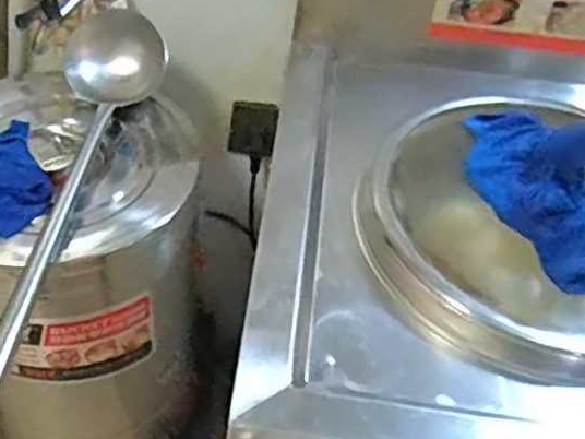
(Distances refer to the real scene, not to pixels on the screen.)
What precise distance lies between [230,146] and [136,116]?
212 mm

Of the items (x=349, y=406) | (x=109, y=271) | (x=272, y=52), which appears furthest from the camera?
(x=272, y=52)

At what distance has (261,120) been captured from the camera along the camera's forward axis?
3.371 feet

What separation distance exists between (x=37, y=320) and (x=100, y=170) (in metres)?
0.173

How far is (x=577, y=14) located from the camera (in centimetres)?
84.7

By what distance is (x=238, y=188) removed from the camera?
1124mm

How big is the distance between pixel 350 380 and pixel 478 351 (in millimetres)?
132

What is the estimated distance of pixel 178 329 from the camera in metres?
0.926

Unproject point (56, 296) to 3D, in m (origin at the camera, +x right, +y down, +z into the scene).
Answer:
(-0.238, 0.078, 0.734)

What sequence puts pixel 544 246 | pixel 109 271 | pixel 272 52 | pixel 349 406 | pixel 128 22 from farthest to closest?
pixel 272 52 > pixel 128 22 > pixel 109 271 > pixel 544 246 > pixel 349 406

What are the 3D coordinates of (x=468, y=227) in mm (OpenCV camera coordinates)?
(182, 9, 809)

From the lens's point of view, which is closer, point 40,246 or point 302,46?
point 40,246

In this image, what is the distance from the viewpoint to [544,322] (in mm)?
640

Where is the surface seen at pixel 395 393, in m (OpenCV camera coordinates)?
(0.081, 0.137, 0.598)

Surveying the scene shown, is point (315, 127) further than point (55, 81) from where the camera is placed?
No

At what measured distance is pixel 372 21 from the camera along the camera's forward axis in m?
0.891

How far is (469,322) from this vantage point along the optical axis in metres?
0.663

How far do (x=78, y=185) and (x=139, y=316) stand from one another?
6.43 inches

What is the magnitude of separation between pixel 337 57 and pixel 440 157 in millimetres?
192

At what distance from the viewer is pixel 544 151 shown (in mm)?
702

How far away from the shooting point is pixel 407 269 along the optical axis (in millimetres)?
700

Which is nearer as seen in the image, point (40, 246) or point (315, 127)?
point (40, 246)

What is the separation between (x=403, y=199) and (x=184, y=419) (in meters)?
0.431
